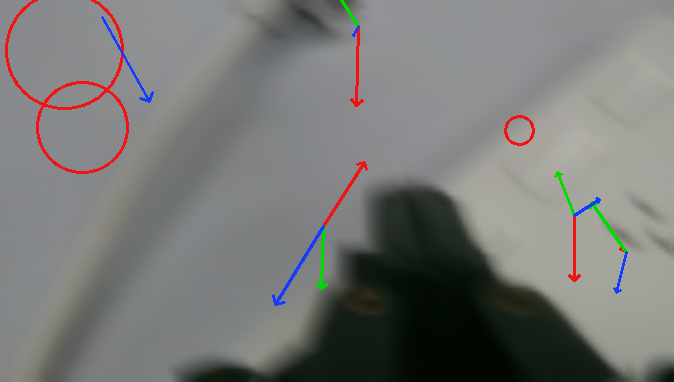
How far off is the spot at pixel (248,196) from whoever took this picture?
around 15.0 centimetres
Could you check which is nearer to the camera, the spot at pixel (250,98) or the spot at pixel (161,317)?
the spot at pixel (161,317)
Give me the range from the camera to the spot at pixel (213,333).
around 12.7 centimetres
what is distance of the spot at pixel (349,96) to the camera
around 17.5 centimetres
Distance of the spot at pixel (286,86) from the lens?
around 17.7 centimetres
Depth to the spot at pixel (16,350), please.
around 12.2 centimetres
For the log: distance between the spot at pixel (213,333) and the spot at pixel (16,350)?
around 4.9 centimetres
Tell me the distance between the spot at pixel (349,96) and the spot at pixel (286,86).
around 2.4 centimetres
